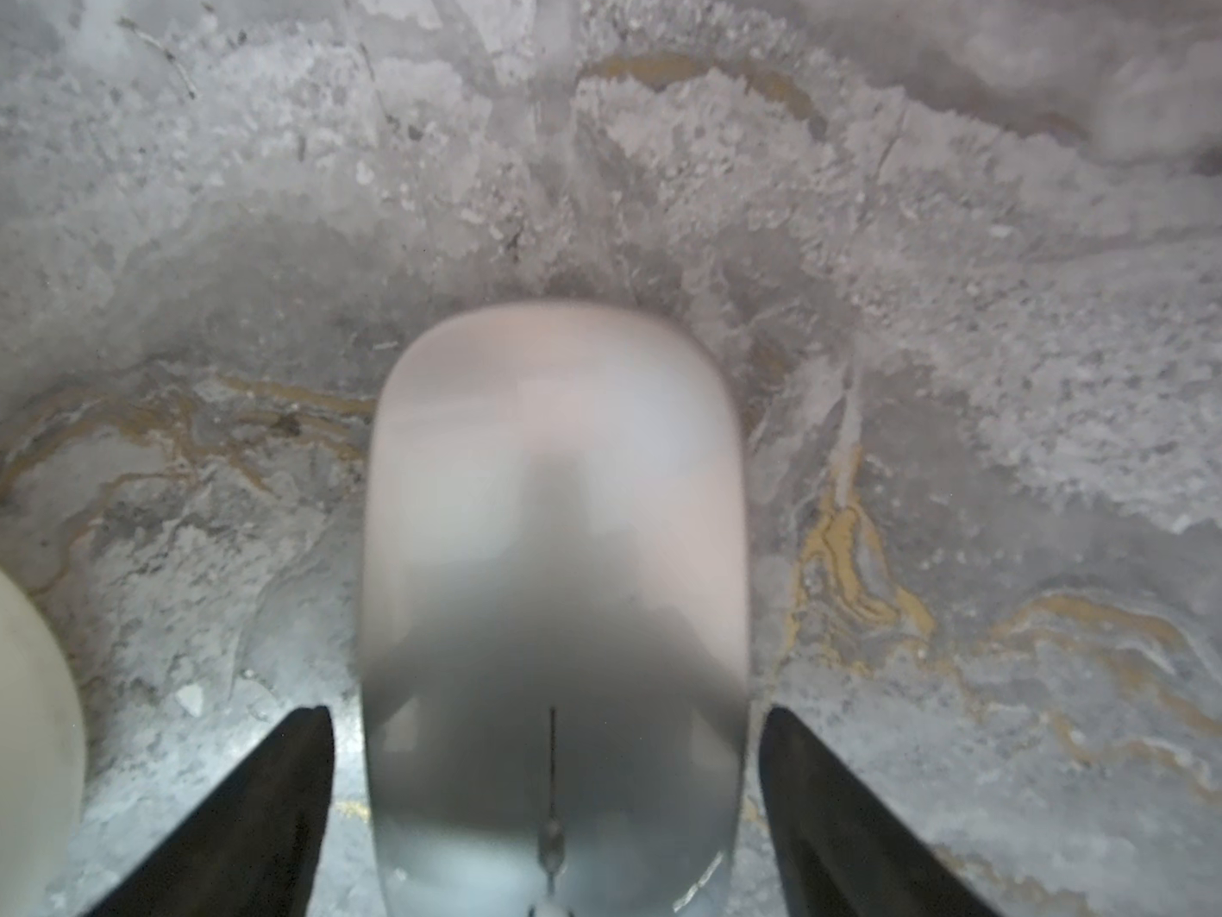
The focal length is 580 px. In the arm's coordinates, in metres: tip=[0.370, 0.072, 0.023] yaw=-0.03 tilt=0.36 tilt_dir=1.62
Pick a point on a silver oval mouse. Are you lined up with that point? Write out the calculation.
Silver oval mouse: at (575, 833)
Spot straight below the gripper: (548, 737)
Error right in the picture ≈ 0.004 m
Error up in the picture ≈ -0.006 m
Picture right, in the arm's axes = (cos(yaw), sin(yaw)) = (cos(-0.03), sin(-0.03)) = (1.000, -0.030)
Picture up, in the arm's axes = (-sin(yaw), cos(yaw)) = (0.030, 1.000)
Move = error right * picture right + error up * picture up = 0.004 * (1.000, -0.030) + (-0.006) * (0.030, 1.000) = (0.004, -0.006) m
New position = tip + move = (0.370, 0.072) + (0.004, -0.006) = (0.374, 0.066) m
Distance to move = sqrt(0.004^2 + (-0.006)^2) = 0.007 m
Lined up (within 0.02 m)? 0.007 < 0.02, so yes
